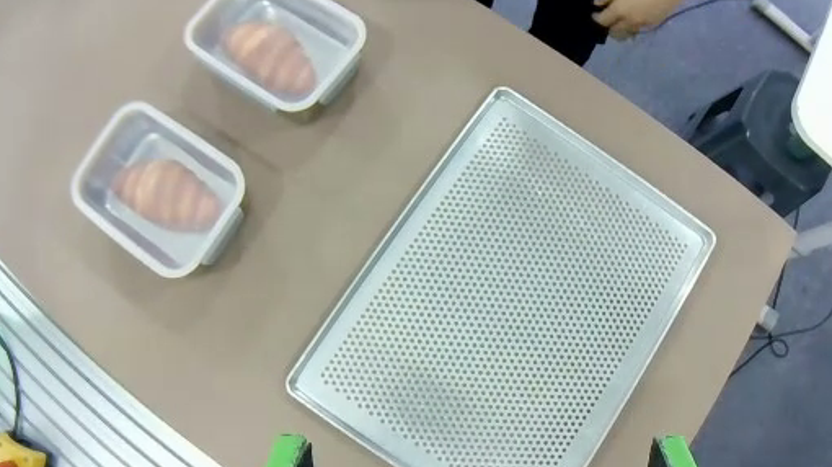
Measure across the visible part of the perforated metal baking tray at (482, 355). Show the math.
Actual size ~ 30.7 cm
Edge pixels: (388, 234), (628, 395)
Size in pixels = sqrt((628 - 388)**2 + (395 - 234)**2) = 289 px
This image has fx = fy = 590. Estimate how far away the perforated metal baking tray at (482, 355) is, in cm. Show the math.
Distance = focal length * actual size / size in pixels = 590 * 30.7 / 289 = 62.7 cm
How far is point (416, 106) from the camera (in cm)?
63.6
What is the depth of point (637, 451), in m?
0.608
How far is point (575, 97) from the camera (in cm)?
65.9
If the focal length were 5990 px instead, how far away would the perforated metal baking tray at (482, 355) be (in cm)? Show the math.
Distance = focal length * actual size / size in pixels = 5990 * 30.7 / 289 = 636.3 cm
